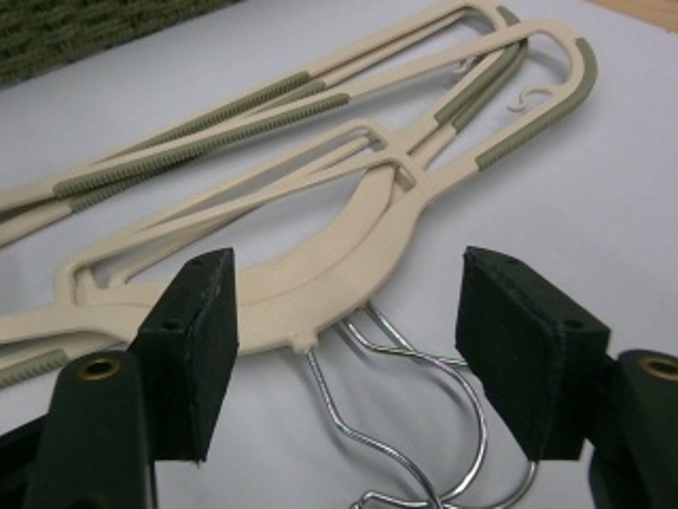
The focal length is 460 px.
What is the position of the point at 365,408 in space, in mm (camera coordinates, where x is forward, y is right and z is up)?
(151, 8, -50)

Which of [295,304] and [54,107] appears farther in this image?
[54,107]

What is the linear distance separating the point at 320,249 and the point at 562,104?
0.492 ft

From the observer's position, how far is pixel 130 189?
21.4 centimetres

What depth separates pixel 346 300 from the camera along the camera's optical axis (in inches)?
6.75

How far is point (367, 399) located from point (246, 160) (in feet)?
0.434

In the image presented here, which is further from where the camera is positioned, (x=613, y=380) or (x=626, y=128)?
(x=626, y=128)

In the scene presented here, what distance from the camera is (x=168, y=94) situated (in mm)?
262

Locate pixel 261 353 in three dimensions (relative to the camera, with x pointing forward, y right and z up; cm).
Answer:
(16.2, -2.8, -3.5)

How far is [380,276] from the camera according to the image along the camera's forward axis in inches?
7.00

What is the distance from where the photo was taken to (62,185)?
0.204 metres

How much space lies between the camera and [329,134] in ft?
0.765

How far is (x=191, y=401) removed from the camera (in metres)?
0.071

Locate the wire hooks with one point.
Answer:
(479, 423)

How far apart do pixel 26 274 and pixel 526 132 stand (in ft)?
0.773

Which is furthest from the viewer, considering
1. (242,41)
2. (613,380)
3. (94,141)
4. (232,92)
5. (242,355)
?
(242,41)

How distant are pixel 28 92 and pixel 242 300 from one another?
21.3 cm

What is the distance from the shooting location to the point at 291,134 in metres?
0.238
